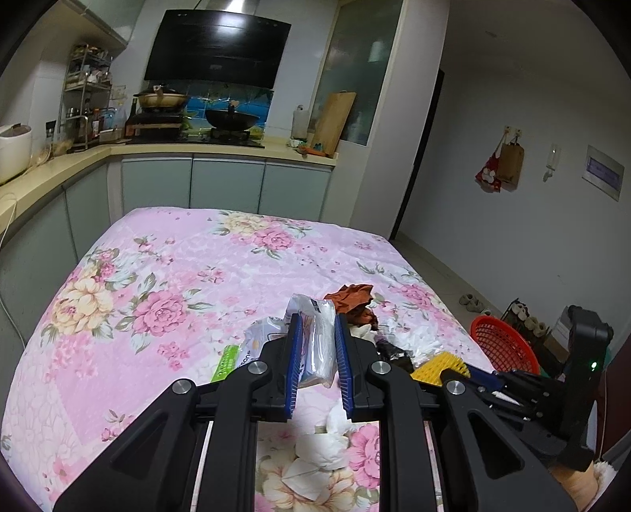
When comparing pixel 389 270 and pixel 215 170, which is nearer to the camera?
pixel 389 270

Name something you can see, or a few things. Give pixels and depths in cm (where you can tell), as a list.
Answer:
- kitchen counter (46, 173)
- floral table (157, 276): 30.1 cm
- basket (503, 344): 42.7 cm
- rice cooker (12, 151)
- clear plastic tissue packet (316, 336)

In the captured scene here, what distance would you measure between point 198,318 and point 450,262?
7.788 feet

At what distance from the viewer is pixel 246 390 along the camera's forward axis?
0.06 m

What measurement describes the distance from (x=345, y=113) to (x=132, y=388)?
138.4 cm

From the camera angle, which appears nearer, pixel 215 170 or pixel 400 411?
pixel 400 411

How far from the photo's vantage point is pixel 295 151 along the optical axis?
126.9 centimetres

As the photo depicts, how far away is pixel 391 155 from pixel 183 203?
3.416 ft

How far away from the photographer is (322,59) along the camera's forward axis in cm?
137.0

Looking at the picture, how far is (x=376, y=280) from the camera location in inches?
17.20

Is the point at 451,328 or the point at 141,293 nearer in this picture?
the point at 141,293

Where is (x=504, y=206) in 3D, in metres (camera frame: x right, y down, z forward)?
(1.589, -0.423, 1.575)

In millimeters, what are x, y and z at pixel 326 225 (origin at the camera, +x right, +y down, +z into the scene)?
(27, -77, 608)

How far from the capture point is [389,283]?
1.440 ft

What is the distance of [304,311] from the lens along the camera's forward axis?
122 mm

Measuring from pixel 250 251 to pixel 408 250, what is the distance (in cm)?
234.7

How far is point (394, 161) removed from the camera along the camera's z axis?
112.1cm

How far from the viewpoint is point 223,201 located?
1.15 metres
